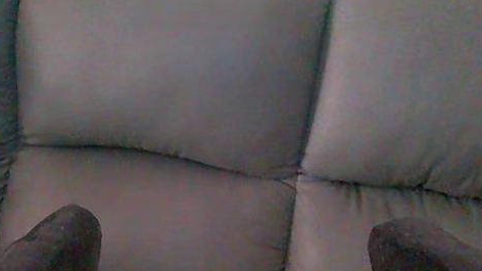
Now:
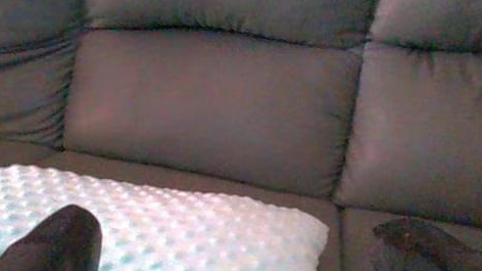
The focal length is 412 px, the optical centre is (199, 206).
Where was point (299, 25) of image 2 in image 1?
[234, 156]
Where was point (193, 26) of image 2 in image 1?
[130, 148]
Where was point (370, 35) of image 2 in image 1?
[302, 168]
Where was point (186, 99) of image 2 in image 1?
[121, 226]
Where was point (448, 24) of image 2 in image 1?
[373, 165]
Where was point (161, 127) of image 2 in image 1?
hidden
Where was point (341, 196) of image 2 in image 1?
out of view
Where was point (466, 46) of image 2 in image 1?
[390, 184]
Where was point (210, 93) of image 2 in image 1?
[146, 221]
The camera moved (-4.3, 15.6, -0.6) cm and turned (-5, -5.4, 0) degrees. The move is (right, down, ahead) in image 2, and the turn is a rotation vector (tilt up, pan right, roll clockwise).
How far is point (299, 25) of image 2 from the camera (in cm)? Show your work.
Match in image 1: (234, 156)
Lens distortion: small
Corrected for the turn = (234, 156) rotated by (5, 5.4, 0) degrees = (274, 118)
Parallax in y = 118 - 25 = 93 px
Pixels from centre = 118 - 206 = -88 px
Depth = (focal length * move down - pixels from centre * move ahead) / parallax = (412 * 15.6 - (-88) * (-0.6)) / 93 = (6427.2 - 52.8) / 93 = 6374.4 / 93 = 68.5 cm
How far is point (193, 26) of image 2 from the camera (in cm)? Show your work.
Match in image 1: (130, 148)
Lens distortion: small
Corrected for the turn = (130, 148) rotated by (5, 5.4, 0) degrees = (169, 112)
Parallax in y = 112 - 26 = 86 px
Pixels from centre = 112 - 206 = -94 px
Depth = (focal length * move down - pixels from centre * move ahead) / parallax = (412 * 15.6 - (-94) * (-0.6)) / 86 = (6427.2 - 56.4) / 86 = 6370.8 / 86 = 74.1 cm
